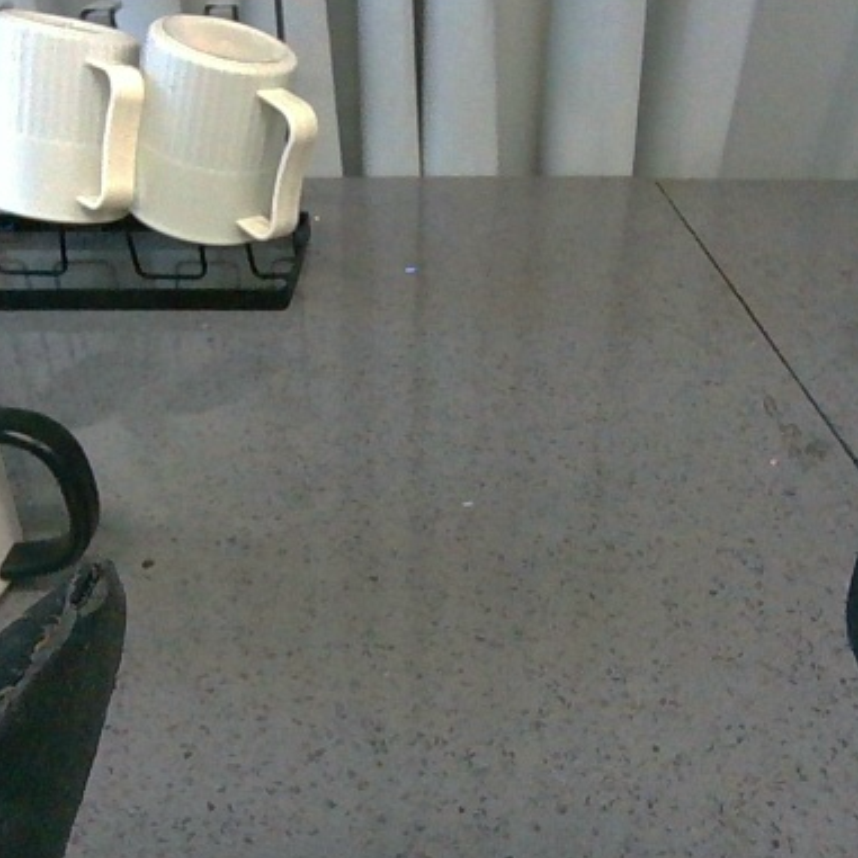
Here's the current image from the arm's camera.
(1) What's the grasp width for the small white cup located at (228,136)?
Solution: Looks like 8.8 centimeters.
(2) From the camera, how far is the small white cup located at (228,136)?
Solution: 44.8 centimeters from the camera.
